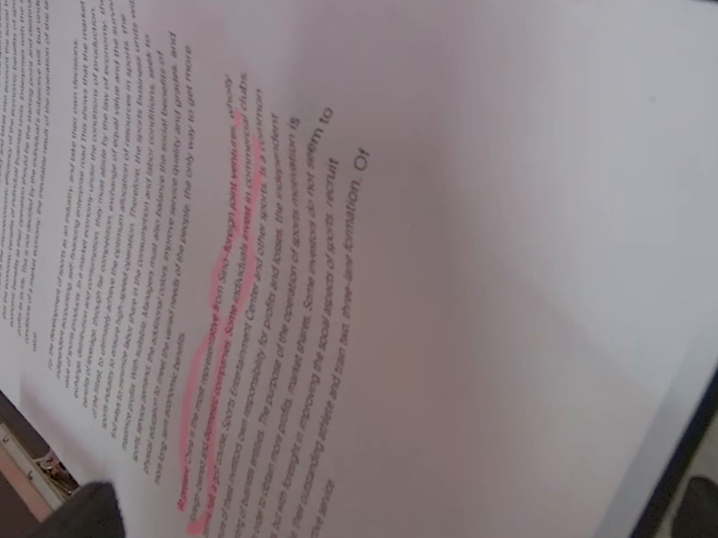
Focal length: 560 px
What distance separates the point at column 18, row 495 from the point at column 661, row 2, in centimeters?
32.4 cm
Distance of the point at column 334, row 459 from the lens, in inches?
6.3 in
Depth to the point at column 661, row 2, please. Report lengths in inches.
3.4 in
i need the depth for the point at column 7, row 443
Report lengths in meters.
0.284 m
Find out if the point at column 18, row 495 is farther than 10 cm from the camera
yes
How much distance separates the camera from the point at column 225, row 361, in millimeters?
176 mm
